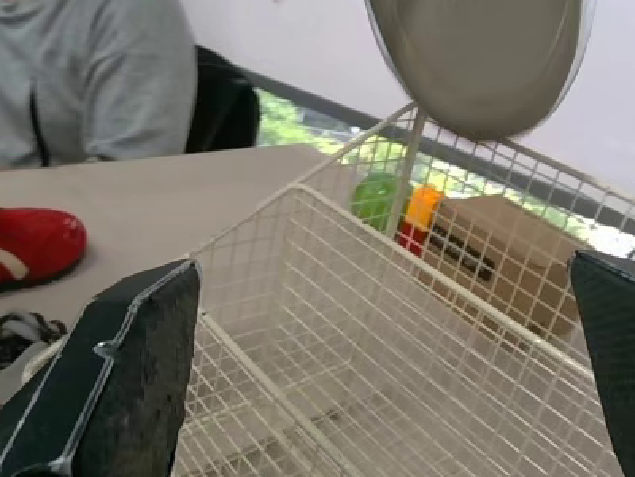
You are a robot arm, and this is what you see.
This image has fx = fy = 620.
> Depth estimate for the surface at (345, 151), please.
318 mm.
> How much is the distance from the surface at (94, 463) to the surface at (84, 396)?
7 mm.
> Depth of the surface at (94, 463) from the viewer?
64 mm.
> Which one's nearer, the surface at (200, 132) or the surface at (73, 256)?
The surface at (73, 256).
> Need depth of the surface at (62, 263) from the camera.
505 mm.
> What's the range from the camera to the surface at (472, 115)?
257 mm.
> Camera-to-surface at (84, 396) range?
65 mm.
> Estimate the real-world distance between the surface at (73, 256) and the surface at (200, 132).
456 mm.
